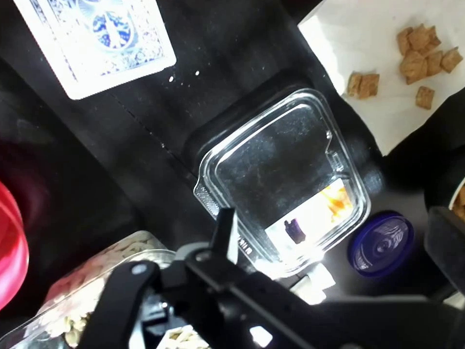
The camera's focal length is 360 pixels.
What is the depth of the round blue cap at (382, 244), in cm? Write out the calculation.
True span ≈ 8.5 cm
Endpoints: (357, 272), (406, 219)
Span in the image = √((406 − 357)² + (272 − 219)²) = 72 px
Distance = focal length × true span / span in the image = 360 × 8.5 / 72 = 42.5 cm
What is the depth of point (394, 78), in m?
0.319
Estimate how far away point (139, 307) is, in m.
0.091
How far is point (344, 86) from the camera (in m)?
0.305
